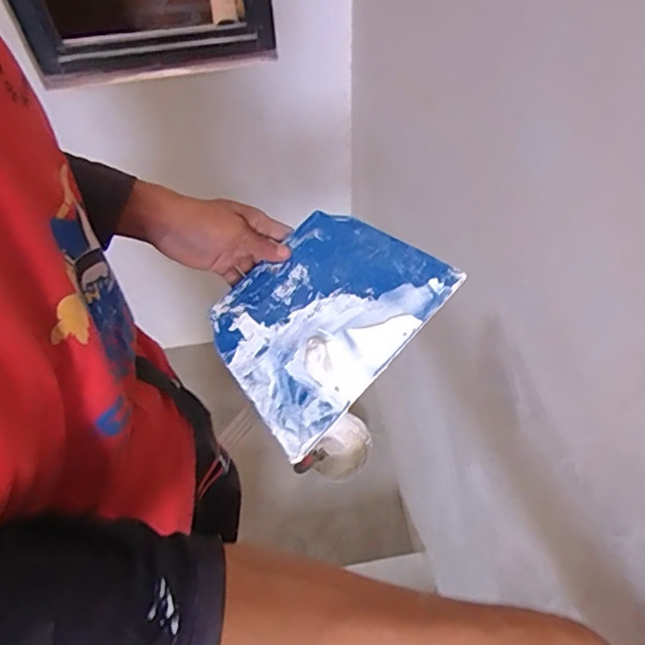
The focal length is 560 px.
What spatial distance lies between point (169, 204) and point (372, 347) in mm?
208

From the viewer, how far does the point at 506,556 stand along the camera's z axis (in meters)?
0.711

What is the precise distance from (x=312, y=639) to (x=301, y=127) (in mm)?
1119

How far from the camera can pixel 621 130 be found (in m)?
0.377

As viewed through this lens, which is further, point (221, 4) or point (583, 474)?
point (221, 4)

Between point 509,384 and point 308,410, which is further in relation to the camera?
point 509,384

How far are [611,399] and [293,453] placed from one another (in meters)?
0.245

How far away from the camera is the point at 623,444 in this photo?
1.356 feet

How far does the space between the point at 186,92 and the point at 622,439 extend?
45.13 inches

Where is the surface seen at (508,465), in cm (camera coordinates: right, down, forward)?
(21.9, 16.8, 66.2)

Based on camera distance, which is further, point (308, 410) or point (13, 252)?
point (308, 410)

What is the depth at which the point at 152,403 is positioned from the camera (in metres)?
0.493

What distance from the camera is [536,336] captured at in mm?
526

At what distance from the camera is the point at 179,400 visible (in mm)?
539

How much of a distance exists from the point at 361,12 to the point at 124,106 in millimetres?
552

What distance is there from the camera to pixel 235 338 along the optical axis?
485mm

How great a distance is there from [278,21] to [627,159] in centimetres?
97.3

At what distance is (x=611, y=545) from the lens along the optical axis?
1.489 feet

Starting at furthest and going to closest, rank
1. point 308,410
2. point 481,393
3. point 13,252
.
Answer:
point 481,393, point 308,410, point 13,252

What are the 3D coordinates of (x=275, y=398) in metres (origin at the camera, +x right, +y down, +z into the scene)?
(-0.039, 0.063, 0.466)

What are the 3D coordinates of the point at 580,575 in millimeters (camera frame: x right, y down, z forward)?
(239, 235, 523)

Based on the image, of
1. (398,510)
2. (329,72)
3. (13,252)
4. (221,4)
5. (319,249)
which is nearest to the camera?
(13,252)

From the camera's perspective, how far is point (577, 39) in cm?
42.3
